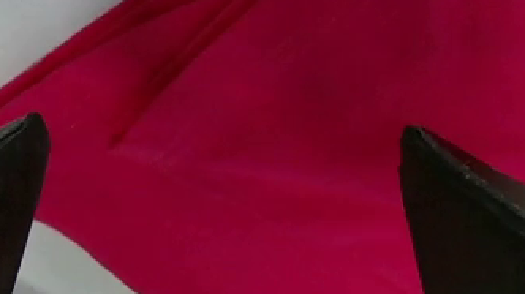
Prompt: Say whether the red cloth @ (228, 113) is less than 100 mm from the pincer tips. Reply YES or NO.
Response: YES

